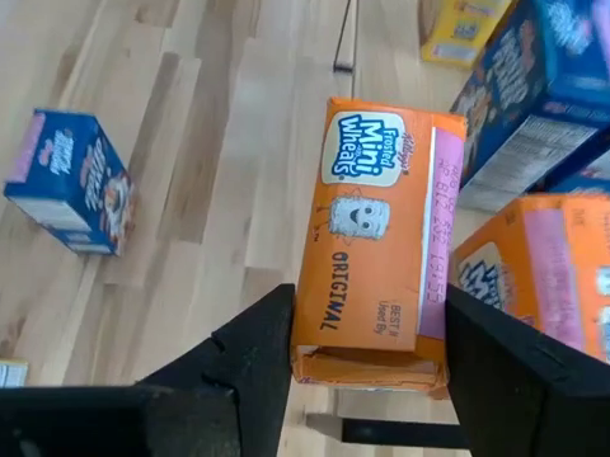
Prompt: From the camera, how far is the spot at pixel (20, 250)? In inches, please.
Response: 15.3 inches

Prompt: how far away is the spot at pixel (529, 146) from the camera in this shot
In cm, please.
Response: 21.2 centimeters

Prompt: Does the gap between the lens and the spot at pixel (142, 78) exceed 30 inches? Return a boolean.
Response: false

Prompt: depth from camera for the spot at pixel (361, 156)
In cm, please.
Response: 10.4 centimeters

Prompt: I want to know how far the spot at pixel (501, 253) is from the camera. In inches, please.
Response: 6.2 inches

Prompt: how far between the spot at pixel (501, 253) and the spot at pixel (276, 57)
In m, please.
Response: 0.432 meters

